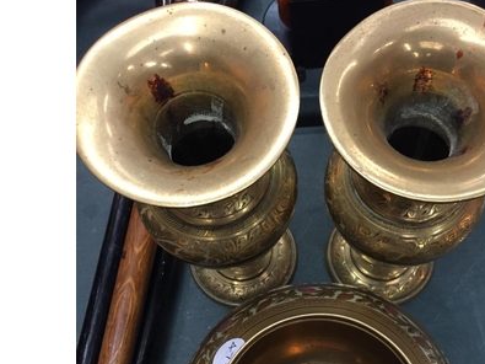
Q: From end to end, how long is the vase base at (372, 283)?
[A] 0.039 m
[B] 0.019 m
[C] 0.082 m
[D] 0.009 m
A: C
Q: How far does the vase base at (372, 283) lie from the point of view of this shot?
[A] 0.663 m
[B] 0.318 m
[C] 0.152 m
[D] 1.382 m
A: A
